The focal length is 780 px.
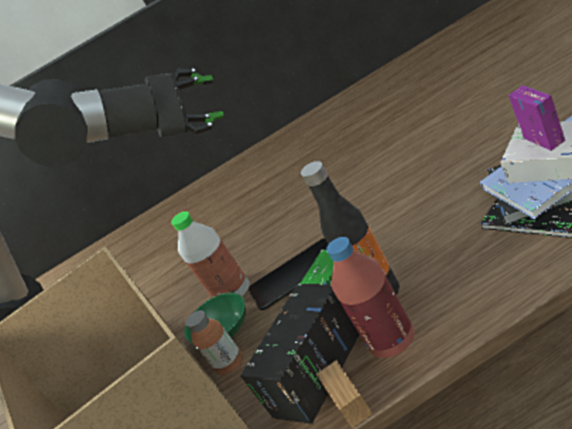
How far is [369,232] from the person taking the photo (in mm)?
1056

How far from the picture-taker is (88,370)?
1.177 metres

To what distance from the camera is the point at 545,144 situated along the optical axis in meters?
1.060

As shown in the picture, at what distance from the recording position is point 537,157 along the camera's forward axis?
1062mm

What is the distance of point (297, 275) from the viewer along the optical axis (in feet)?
4.060

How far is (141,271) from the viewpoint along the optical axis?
58.84 inches

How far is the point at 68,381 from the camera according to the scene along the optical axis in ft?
3.833

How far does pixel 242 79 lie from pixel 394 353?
80.1 centimetres

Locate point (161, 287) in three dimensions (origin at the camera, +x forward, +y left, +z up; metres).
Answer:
(1.418, 0.219, -0.130)

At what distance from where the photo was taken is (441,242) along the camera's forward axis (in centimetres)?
114.7

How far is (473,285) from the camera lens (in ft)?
3.421

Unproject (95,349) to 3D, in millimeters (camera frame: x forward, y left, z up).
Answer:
(1171, 276, -197)

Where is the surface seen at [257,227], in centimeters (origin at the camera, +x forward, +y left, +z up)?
(142.3, 4.9, -2.4)
